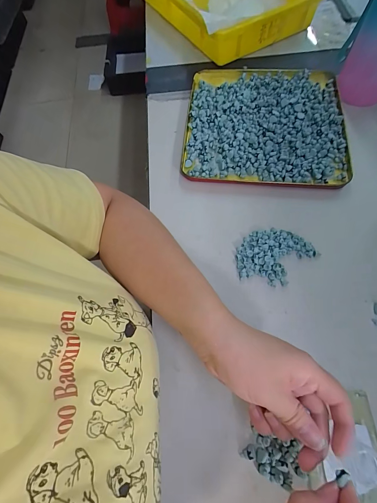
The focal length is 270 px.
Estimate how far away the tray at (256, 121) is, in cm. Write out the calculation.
Edge pixels: (185, 130), (346, 131)
Actual size ≈ 25.6 cm
Size in the image = √((346 − 185)² + (131 − 130)²) = 161 px
Distance = focal length × actual size ÷ size in the image = 270 × 25.6 ÷ 161 = 42.9 cm
